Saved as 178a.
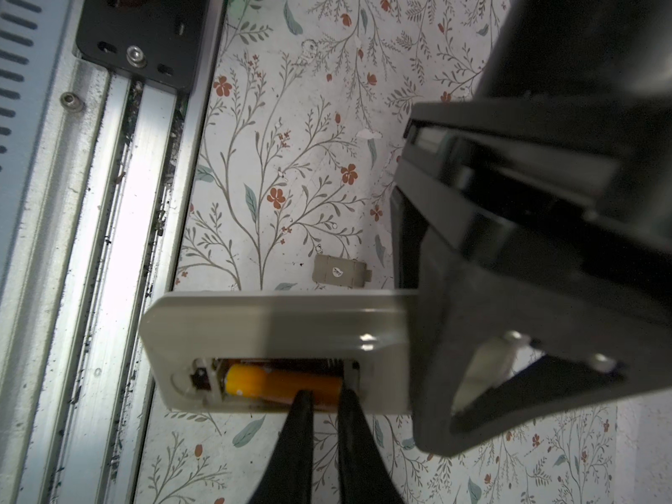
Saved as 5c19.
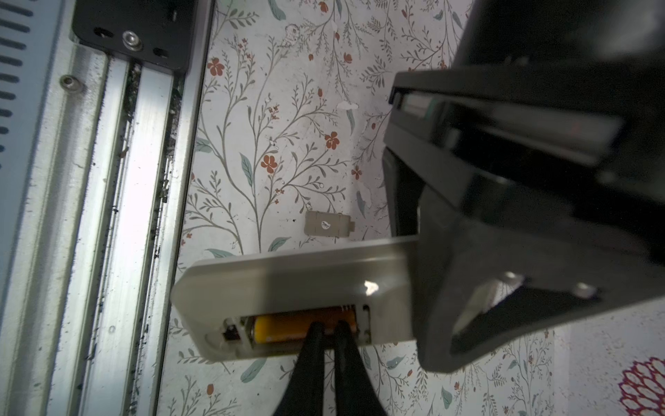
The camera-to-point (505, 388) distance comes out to 16.0 inches.
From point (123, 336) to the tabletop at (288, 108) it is 9.0 inches.
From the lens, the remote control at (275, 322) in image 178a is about 3.3 inches away.
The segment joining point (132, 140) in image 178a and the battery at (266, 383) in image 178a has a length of 7.8 inches.
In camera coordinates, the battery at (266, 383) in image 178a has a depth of 3.7 inches.
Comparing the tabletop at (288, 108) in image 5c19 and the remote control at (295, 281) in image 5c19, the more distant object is the tabletop.
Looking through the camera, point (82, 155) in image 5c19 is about 6.7 inches away.
